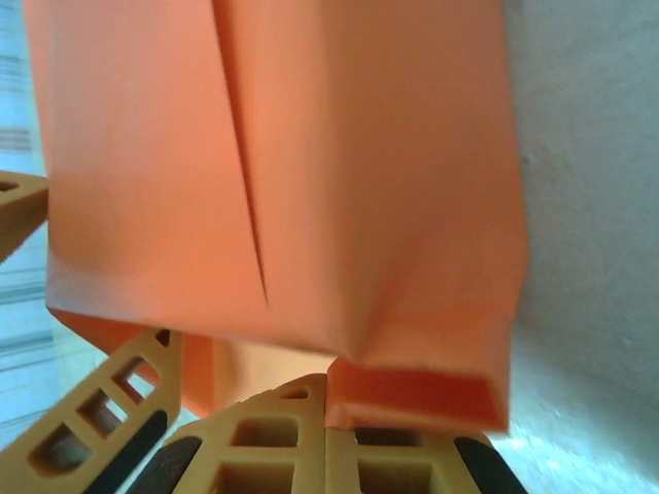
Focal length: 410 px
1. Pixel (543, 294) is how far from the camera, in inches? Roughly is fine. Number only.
4
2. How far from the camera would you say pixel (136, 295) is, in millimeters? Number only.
108
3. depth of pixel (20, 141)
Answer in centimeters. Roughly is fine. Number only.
58
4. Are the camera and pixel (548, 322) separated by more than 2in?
Yes
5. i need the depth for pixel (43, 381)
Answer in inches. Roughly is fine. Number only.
23
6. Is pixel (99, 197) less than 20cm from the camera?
Yes
